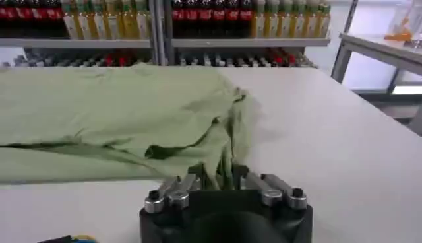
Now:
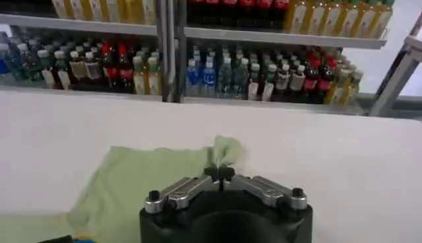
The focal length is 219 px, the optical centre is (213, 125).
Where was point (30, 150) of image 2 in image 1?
[93, 85]
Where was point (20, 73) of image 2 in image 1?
hidden
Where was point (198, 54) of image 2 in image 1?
[184, 61]
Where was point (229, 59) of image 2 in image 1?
[209, 62]
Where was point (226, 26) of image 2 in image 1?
[204, 36]
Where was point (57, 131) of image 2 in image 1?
[103, 79]
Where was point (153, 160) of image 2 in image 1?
[158, 85]
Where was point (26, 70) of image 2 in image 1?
hidden
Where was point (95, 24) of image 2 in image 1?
[100, 42]
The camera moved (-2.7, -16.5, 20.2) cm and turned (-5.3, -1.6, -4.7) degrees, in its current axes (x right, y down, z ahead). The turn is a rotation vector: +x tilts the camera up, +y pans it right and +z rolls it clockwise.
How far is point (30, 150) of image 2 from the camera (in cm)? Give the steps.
In image 1: (93, 85)
Lens distortion: small
With the camera's turn undone = (93, 85) rotated by (5.3, 1.6, 4.7) degrees = (103, 55)
Parallax in y = 55 - 150 = -95 px
Pixels from centre = 55 - 125 = -70 px
Depth = (focal length · move down - pixels from centre · move ahead) / parallax = (219 · (-16.5) - (-70) · 20.2) / (-95) = (-3613.5 - (-1414)) / (-95) = -2199.5 / (-95) = 23.2 cm
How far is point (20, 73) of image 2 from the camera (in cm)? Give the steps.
In image 1: hidden, so can't triangulate
Estimated depth ≈ 102.5 cm
